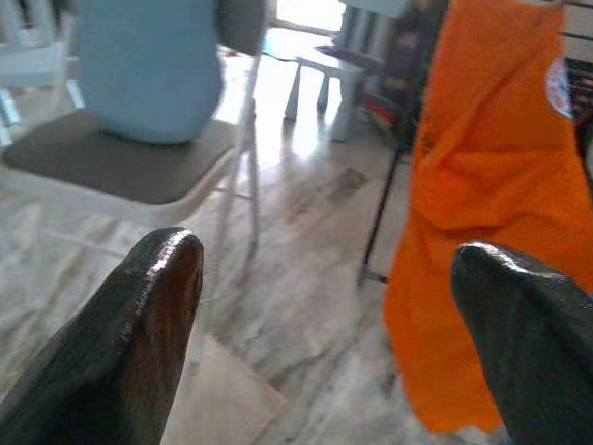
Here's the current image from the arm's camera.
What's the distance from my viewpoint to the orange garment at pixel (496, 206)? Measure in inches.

About 17.6 in.

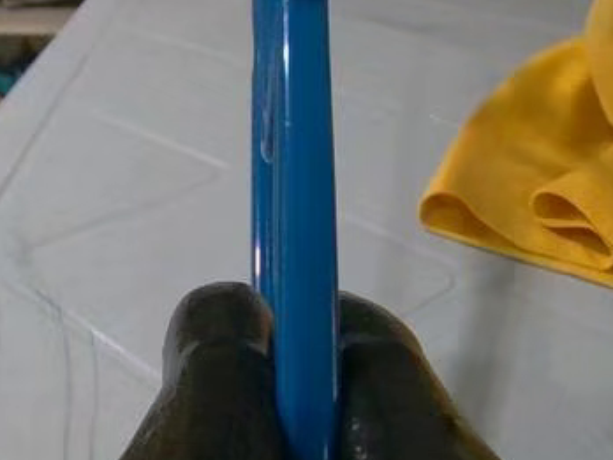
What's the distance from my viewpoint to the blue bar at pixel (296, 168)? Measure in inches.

About 3.3 in.

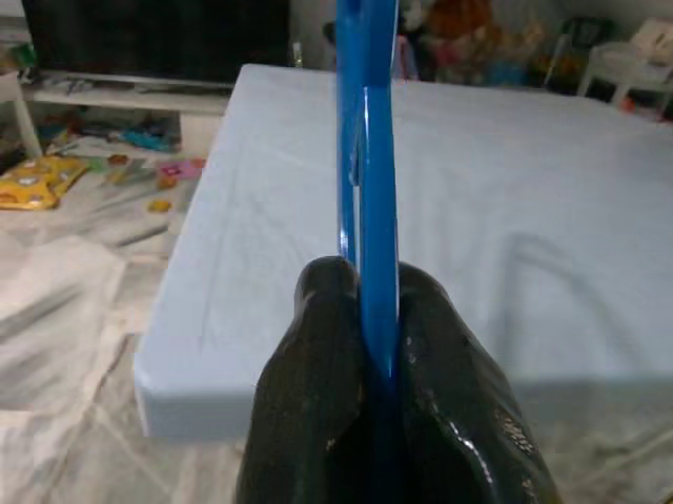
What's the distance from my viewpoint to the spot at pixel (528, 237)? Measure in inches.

About 13.3 in.

